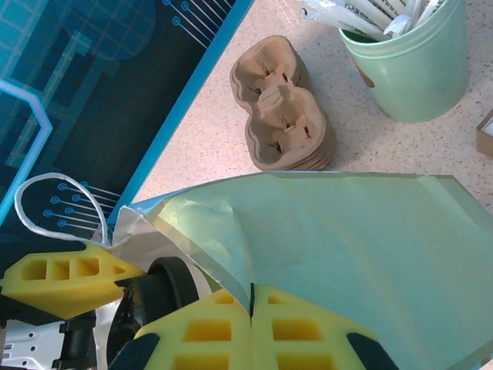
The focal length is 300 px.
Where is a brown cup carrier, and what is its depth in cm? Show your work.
Location: (290, 134)
Endpoints: (245, 125), (312, 95)
Apparent span = √((312 - 245)² + (125 - 95)²) = 73 px
True span ≈ 9.8 cm
Distance = focal length · true span / apparent span = 300 · 9.8 / 73 = 40.3 cm
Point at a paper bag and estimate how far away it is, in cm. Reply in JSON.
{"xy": [390, 250], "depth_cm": 16.2}
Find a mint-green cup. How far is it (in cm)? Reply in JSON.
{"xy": [414, 72], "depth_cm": 29.3}
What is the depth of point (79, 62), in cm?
58.4
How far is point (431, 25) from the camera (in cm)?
24.9
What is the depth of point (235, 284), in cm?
8.6
